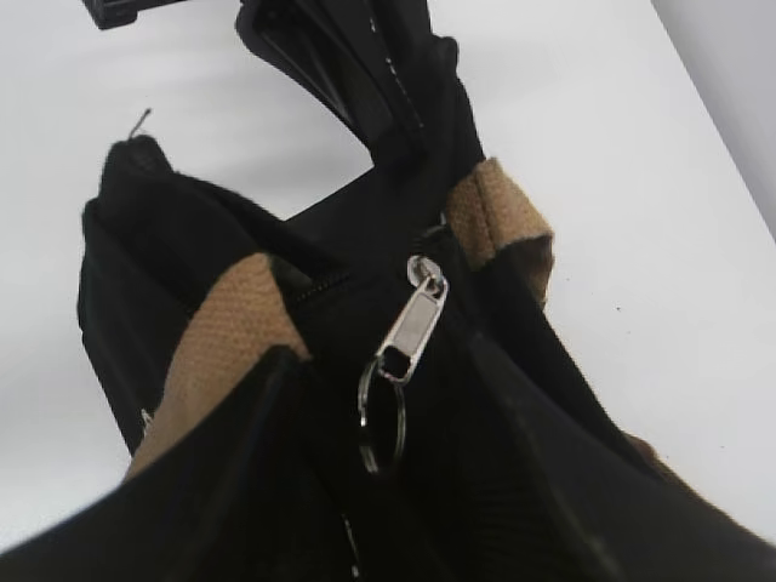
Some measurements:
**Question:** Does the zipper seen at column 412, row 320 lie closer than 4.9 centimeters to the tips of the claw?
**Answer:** yes

